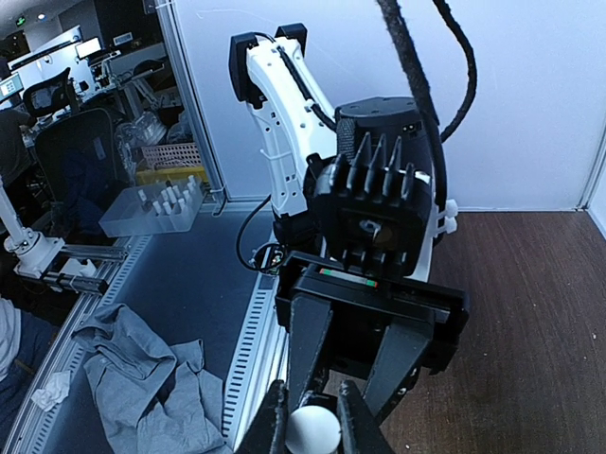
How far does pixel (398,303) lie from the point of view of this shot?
It's roughly 14.1 centimeters from the lens.
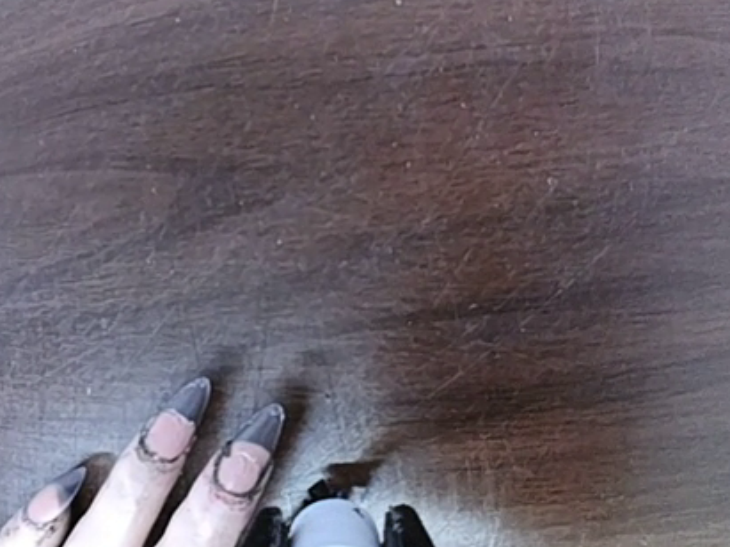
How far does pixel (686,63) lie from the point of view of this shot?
It's roughly 10.9 centimeters from the lens.
